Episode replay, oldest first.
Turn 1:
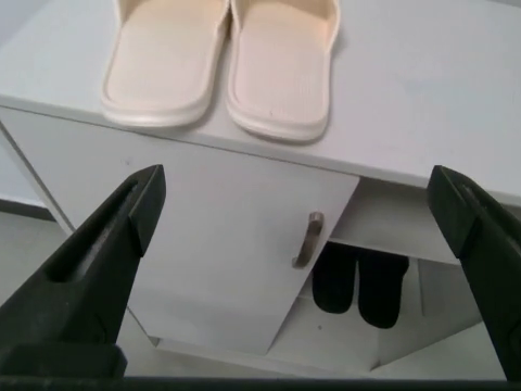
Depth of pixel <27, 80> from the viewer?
Maybe 11.4 inches.
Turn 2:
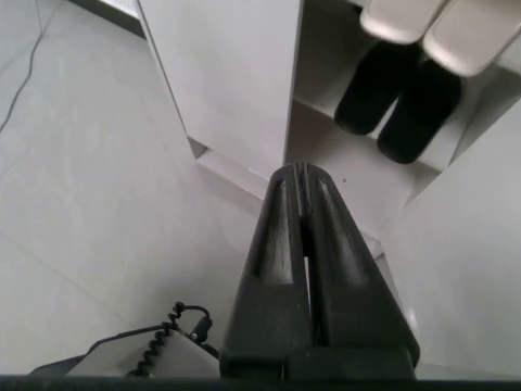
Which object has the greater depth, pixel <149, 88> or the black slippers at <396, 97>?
Pixel <149, 88>, by depth.
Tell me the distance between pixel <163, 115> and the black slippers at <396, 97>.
I get 29.4 inches.
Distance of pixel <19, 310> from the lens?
I'd estimate 37.2 inches.
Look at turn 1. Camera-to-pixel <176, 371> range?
35.7 inches, roughly.
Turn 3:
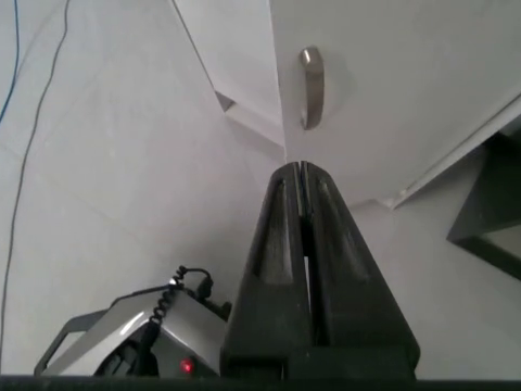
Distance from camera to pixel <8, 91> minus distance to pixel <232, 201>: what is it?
My estimate is 7.3 inches.
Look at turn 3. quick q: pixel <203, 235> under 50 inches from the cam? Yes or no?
Yes.
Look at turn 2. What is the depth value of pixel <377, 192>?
That's 34.0 inches.
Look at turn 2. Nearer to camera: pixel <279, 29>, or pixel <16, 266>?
Pixel <279, 29>, it seems.
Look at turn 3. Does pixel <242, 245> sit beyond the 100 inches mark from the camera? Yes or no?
No.
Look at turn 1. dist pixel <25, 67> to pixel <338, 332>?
~31.8 inches
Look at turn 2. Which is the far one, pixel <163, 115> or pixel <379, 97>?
Probably pixel <163, 115>.
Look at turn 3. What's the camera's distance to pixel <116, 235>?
It's roughly 43.3 inches from the lens.
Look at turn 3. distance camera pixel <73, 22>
50.2 inches from the camera.
